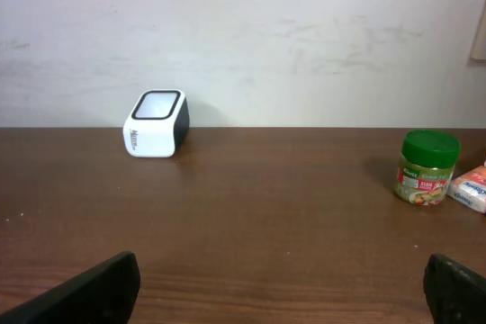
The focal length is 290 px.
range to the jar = 35.3 centimeters
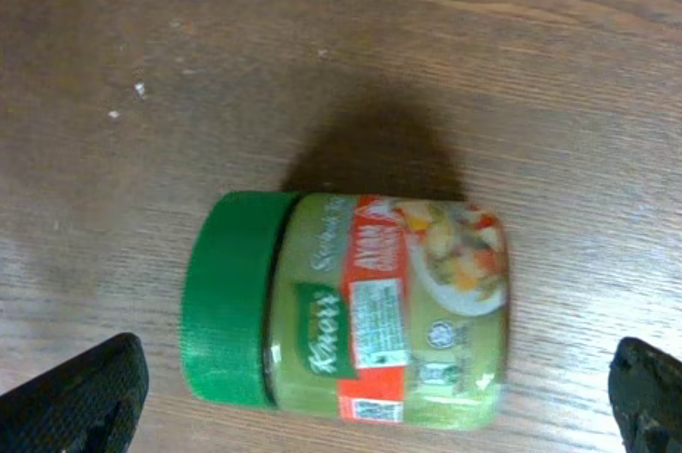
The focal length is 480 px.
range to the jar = 12.2 centimeters
